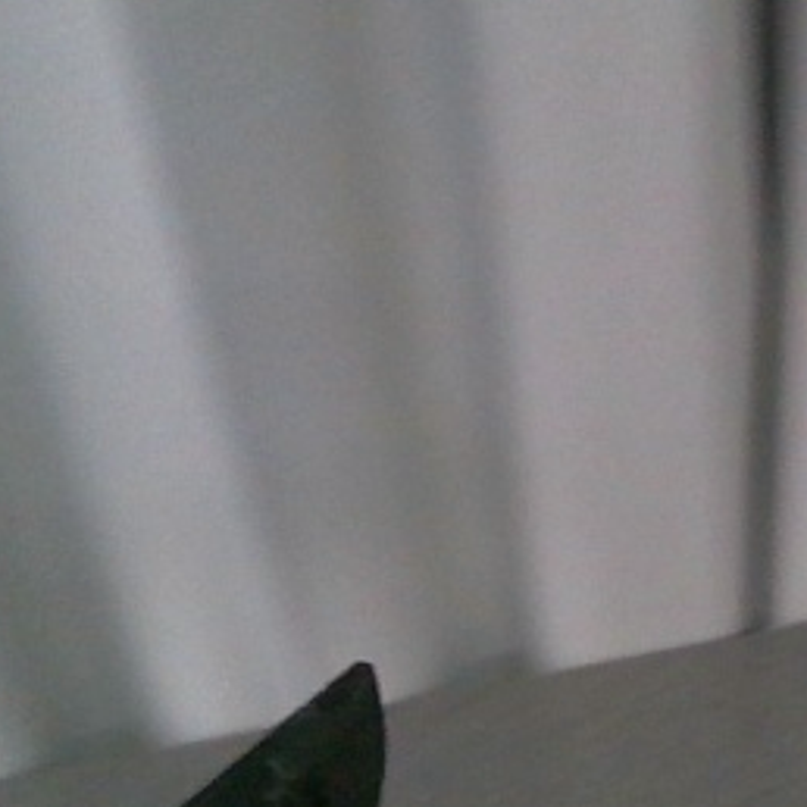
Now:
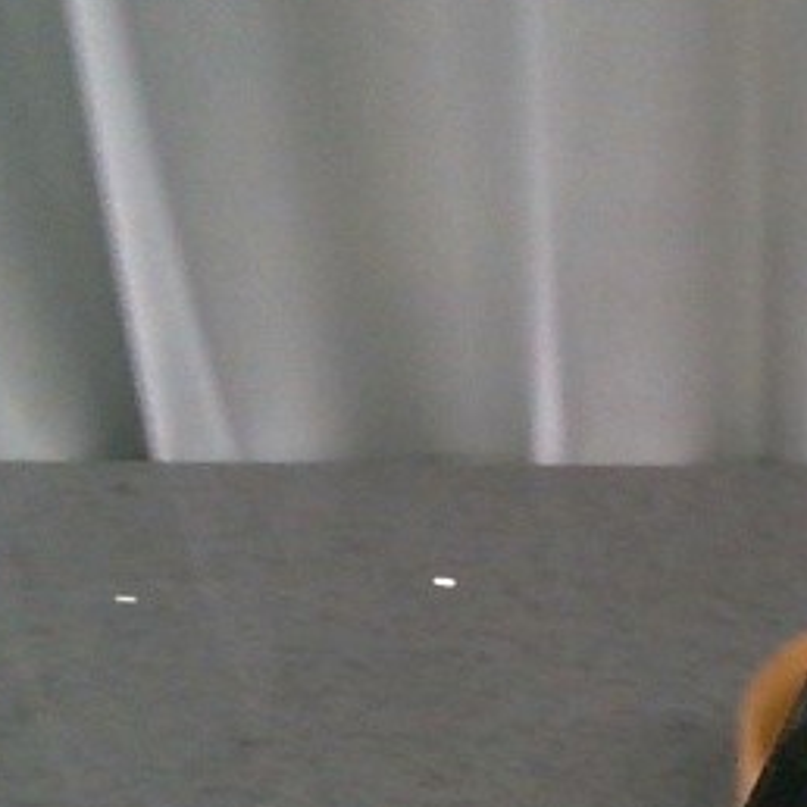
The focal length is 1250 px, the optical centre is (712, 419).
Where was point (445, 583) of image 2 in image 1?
out of view
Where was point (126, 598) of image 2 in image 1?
out of view
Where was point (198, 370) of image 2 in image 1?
out of view
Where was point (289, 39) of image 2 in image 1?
out of view
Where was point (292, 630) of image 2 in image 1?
out of view
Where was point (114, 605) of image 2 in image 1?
out of view
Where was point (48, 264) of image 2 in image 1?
out of view
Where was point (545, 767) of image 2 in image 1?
out of view
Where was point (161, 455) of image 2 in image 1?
out of view
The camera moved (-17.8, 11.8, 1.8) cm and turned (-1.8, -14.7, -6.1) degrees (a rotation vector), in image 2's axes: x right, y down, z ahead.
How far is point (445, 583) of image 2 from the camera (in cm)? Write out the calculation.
In image 1: out of view, so can't triangulate
Depth ~ 57.1 cm
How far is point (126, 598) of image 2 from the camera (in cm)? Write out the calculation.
In image 1: out of view, so can't triangulate
Depth ~ 56.2 cm
